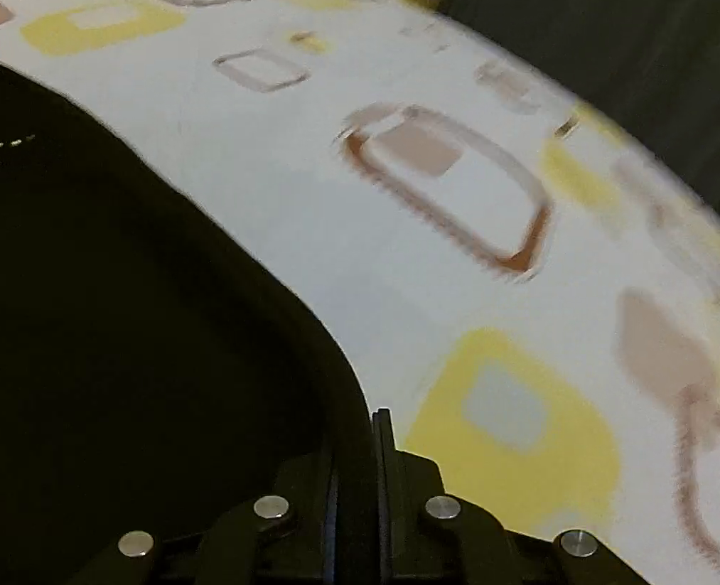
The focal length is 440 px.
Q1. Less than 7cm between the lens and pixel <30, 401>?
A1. no

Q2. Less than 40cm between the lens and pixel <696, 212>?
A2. no

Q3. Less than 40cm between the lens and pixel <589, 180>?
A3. no

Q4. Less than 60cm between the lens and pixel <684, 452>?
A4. yes

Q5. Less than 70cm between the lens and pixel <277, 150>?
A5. yes

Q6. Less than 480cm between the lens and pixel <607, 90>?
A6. yes

